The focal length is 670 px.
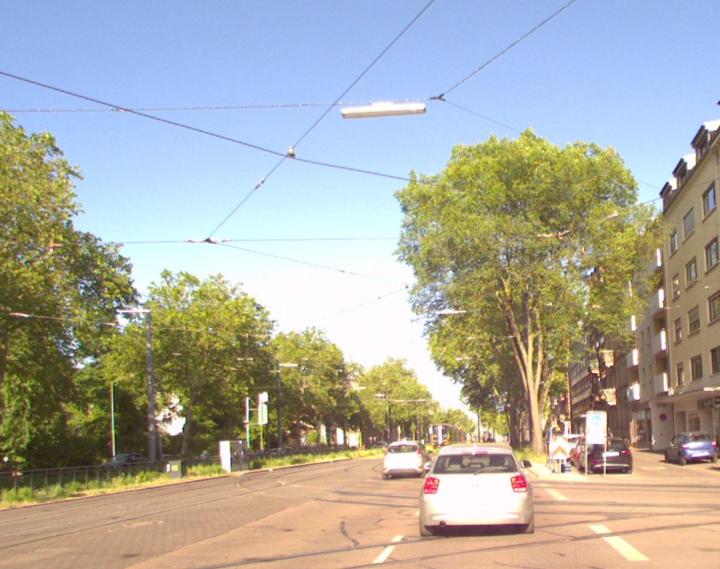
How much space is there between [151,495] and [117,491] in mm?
2890

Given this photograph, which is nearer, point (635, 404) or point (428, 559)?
point (428, 559)

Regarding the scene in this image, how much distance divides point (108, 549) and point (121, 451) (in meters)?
69.0

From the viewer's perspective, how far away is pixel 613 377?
205 feet

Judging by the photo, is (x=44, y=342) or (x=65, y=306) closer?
(x=65, y=306)

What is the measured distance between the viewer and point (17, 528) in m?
14.2

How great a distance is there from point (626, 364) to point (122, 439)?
53163 millimetres

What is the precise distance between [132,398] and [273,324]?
68.7 feet

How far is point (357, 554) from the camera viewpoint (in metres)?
8.39

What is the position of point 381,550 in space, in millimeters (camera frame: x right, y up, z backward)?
(293, -3494, -8587)

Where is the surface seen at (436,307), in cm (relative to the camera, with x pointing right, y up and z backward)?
(462, -130, -3870)

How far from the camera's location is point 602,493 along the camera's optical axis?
15109mm

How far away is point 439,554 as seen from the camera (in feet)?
26.2

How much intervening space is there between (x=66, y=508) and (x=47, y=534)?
656cm

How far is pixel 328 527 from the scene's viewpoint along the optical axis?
11336 millimetres

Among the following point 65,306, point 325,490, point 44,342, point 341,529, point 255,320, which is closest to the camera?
point 341,529

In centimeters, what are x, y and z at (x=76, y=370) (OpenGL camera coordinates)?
(-1726, -564, -4588)

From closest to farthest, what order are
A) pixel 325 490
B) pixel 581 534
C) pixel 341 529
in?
1. pixel 581 534
2. pixel 341 529
3. pixel 325 490

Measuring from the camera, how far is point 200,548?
32.2 feet

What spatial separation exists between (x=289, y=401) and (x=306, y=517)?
64.8m

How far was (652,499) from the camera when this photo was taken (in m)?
13.1

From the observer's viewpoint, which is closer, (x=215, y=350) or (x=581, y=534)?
(x=581, y=534)

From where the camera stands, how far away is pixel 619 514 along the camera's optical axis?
36.2ft
